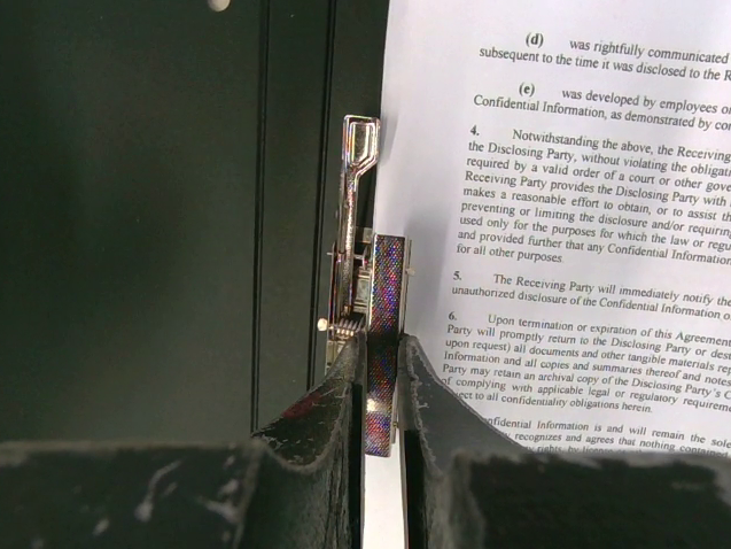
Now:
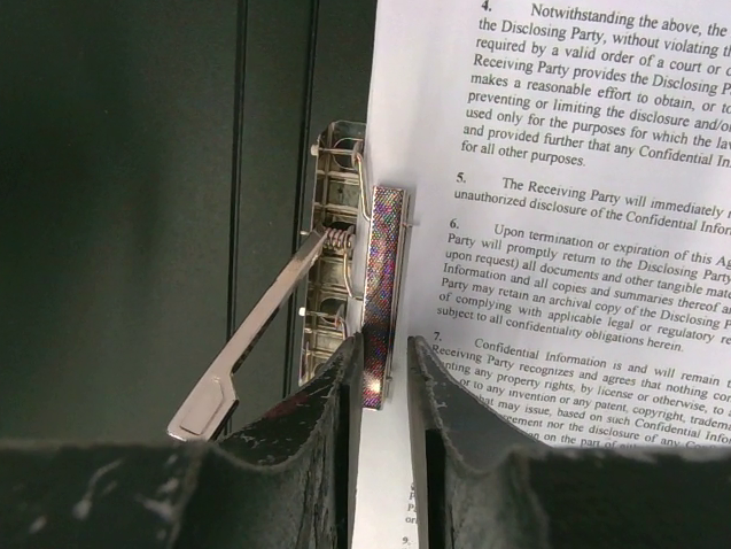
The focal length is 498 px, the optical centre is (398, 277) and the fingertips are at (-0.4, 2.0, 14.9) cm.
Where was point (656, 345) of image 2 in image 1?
[630, 408]
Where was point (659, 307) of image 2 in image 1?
[630, 376]
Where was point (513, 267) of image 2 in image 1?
[506, 350]
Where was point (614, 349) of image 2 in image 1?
[594, 414]
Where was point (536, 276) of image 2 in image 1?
[526, 357]
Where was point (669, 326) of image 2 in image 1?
[639, 392]
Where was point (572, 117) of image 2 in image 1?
[551, 222]
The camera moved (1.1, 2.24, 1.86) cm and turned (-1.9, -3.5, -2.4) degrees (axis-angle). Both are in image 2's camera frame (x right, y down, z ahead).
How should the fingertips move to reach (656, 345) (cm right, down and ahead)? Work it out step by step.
In image 1: (630, 408)
Lens distortion: small
Corrected for the turn = (630, 408) rotated by (1.9, 3.5, 2.4) degrees = (660, 405)
Parallax in y = 405 − 345 = 60 px
Pixels from centre = 405 − 277 = 128 px
Depth = (focal length × move down − pixels from centre × move ahead) / parallax = (498 × 2.24 − 128 × 1.86) / 60 = (1115.52 − 238.08) / 60 = 877.44 / 60 = 14.6 cm
Right of the camera = (x − centre x) × depth / focal length = (656 − 398) × 14.6 / 498 = 7.6 cm
Down from the camera = (y − centre y) × depth / focal length = (345 − 277) × 14.6 / 498 = 2.0 cm
Offset = (right, down, depth) − fingertips = (7.6, 2.0, 14.6) − (-0.4, 2.0, 14.9) = (8.0, 0.0, -0.3) cm
Between the fingers? no
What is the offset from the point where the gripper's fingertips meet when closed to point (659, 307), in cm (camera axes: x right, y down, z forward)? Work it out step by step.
In image 1: (630, 376)
Lens distortion: small
Corrected for the turn = (630, 376) rotated by (1.9, 3.5, 2.4) degrees = (662, 372)
Parallax in y = 372 − 307 = 65 px
Pixels from centre = 372 − 277 = 95 px
Depth = (focal length × move down − pixels from centre × move ahead) / parallax = (498 × 2.24 − 95 × 1.86) / 65 = (1115.52 − 176.7) / 65 = 938.82 / 65 = 14.4 cm
Right of the camera = (x − centre x) × depth / focal length = (659 − 398) × 14.4 / 498 = 7.5 cm
Down from the camera = (y − centre y) × depth / focal length = (307 − 277) × 14.4 / 498 = 0.9 cm
Offset = (right, down, depth) − fingertips = (7.5, 0.9, 14.4) − (-0.4, 2.0, 14.9) = (7.9, -1.1, -0.5) cm
Between the fingers? no
